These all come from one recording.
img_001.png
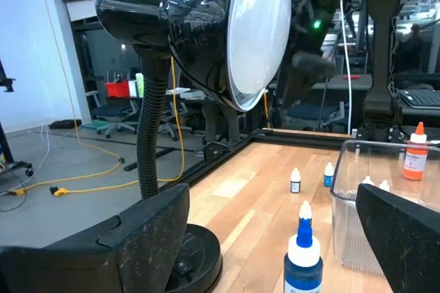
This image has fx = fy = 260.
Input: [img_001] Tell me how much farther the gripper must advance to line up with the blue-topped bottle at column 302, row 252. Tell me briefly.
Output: Roughly 0.078 m.
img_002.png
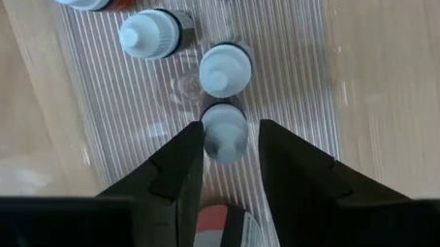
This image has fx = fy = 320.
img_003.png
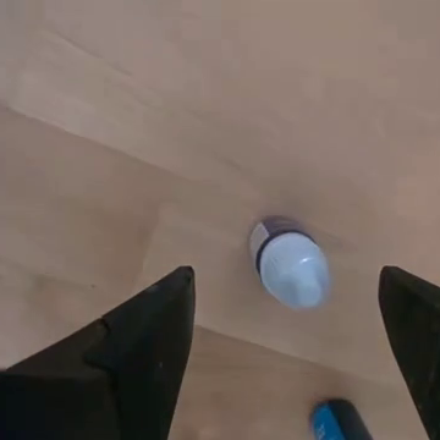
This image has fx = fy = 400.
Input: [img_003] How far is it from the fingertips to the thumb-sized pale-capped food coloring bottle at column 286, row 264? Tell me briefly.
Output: approx 0.010 m
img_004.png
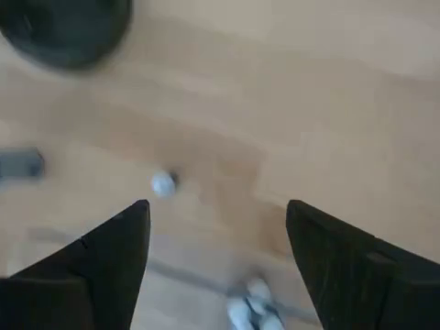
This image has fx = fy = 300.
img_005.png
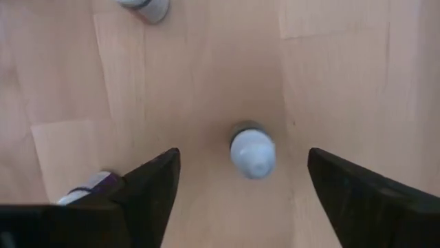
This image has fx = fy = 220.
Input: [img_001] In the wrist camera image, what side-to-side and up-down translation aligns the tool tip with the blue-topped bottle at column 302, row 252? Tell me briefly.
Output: Just 0.031 m right and 0.098 m down.
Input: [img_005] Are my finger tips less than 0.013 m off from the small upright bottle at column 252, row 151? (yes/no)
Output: No.
